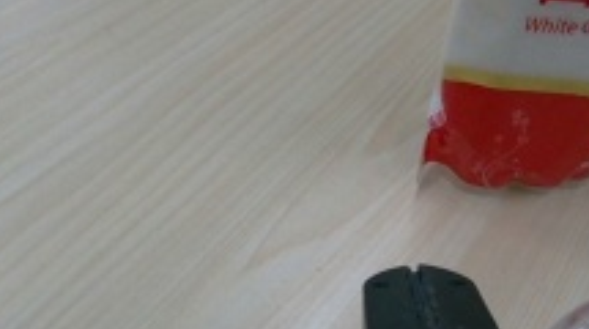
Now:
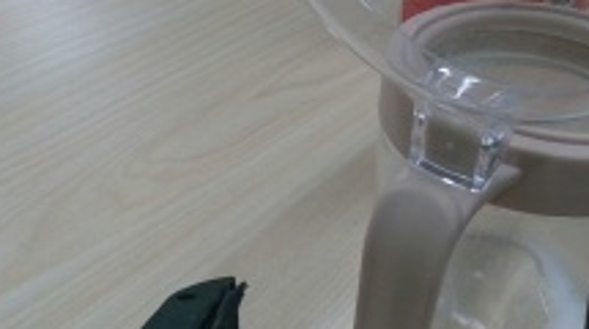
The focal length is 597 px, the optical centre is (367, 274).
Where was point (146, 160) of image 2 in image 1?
out of view
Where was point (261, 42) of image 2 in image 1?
[245, 156]
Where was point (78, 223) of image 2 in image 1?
out of view
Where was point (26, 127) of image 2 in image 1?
out of view
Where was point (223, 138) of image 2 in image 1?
out of view
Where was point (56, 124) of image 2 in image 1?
out of view
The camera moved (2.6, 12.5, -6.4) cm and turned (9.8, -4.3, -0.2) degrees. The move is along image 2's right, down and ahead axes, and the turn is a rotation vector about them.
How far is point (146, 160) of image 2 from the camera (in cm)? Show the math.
Same point in image 1: out of view, so can't triangulate
Estimated depth ≈ 25.5 cm
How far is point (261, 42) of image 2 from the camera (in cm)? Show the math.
Same point in image 1: (245, 156)
Lens distortion: small
With the camera's turn undone = (245, 156) rotated by (-9.8, 4.3, 0.2) degrees = (293, 260)
Disparity in y = 260 - 42 = 218 px
Pixels from centre = 260 - 274 = -14 px
Depth = (focal length × move down - pixels from centre × move ahead) / disparity = (597 × 12.5 - (-14) × (-6.4)) / 218 = (7462.5 - 89.6) / 218 = 7372.9 / 218 = 33.8 cm
